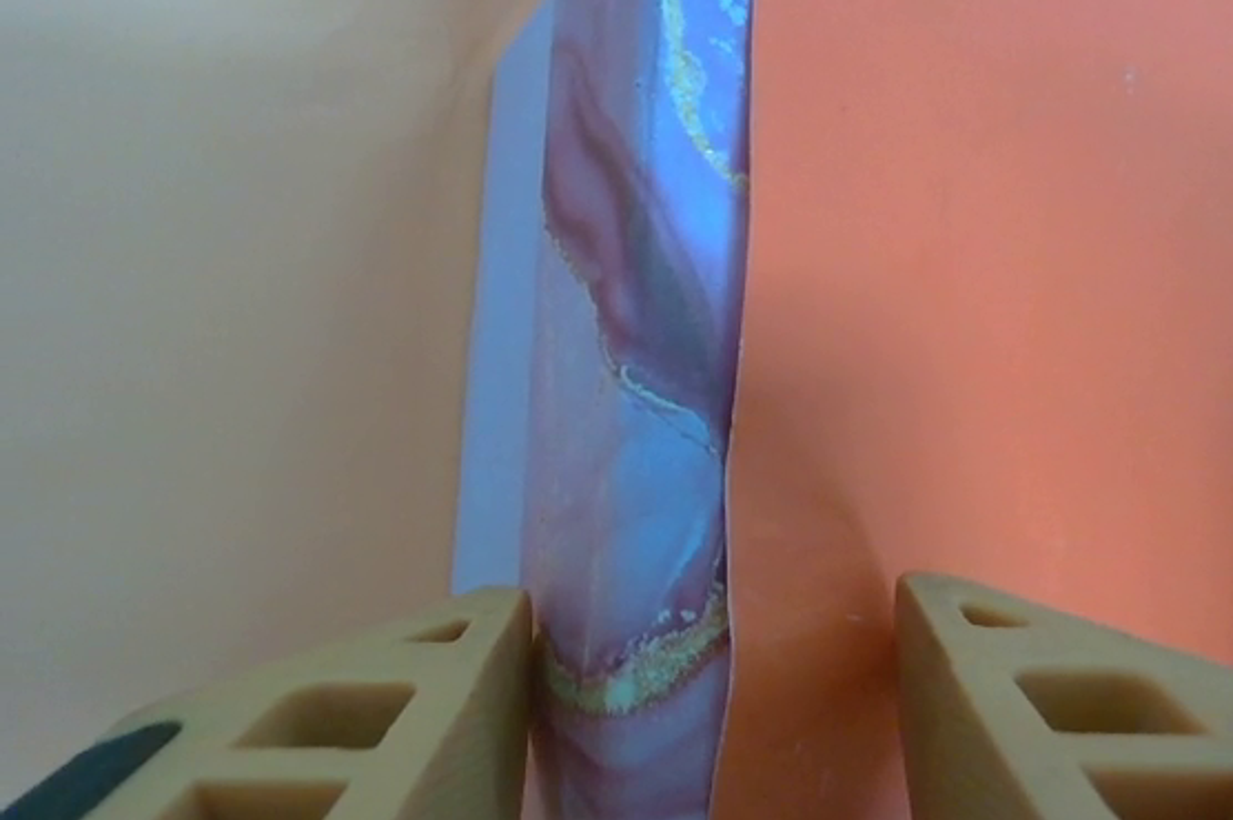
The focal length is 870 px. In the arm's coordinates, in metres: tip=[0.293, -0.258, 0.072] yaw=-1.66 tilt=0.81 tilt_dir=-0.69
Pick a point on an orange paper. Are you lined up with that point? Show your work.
Orange paper: at (1072, 333)
Going straight down, the gripper lands at: (708, 619)
Error right in the image ≈ 0.042 m
Error up in the image ≈ 0.033 m
Image right, in the arm's axes = (cos(yaw), sin(yaw)) = (cos(-1.66), sin(-1.66)) = (-0.089, -0.996)
Image up, in the arm's axes = (-sin(yaw), cos(yaw)) = (0.996, -0.089)
Move = error right × image right + error up × image up = 0.042 × (-0.089, -0.996) + 0.033 × (0.996, -0.089) = (0.029, -0.045) m
Goal = tip + move = (0.293, -0.258) + (0.029, -0.045) = (0.322, -0.303) m
Distance to move = √(0.029² + (-0.045)²) = 0.054 m
Lined up (within 0.02 m)? 0.054 ≥ 0.02, so no
